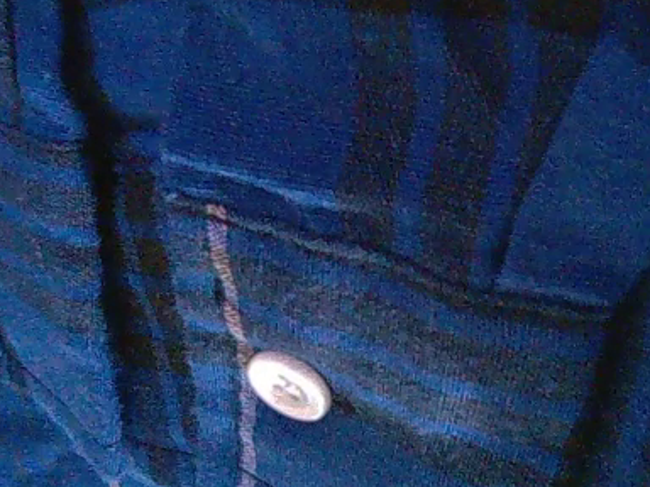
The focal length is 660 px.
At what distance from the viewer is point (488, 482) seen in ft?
0.244

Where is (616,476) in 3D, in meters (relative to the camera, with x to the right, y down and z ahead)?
(0.031, 0.025, 0.066)

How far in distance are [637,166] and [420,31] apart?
0.023 meters

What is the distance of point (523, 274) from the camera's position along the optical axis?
0.063m

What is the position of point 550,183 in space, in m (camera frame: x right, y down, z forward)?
(0.021, -0.005, 0.059)

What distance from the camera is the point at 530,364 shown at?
0.216ft

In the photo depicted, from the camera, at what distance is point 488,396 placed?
0.068 m

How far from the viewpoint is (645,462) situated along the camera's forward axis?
6.3cm

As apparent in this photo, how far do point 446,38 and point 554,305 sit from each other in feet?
0.090

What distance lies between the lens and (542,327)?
0.211 ft

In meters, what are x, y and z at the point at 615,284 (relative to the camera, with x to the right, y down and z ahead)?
(0.027, 0.004, 0.058)

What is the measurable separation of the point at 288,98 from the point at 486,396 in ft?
0.124

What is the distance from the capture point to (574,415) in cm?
6.7

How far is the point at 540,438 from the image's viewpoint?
0.069m

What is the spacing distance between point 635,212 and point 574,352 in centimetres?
1.6

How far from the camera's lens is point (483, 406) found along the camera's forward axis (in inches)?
2.69

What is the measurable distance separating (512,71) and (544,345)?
27 millimetres
